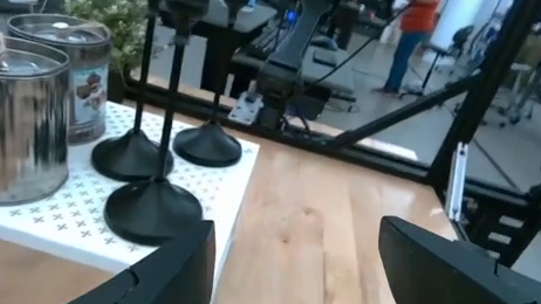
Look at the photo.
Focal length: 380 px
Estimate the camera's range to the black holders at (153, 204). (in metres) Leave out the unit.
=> 0.253
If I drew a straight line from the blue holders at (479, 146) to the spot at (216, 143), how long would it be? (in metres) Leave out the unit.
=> Not in the image.
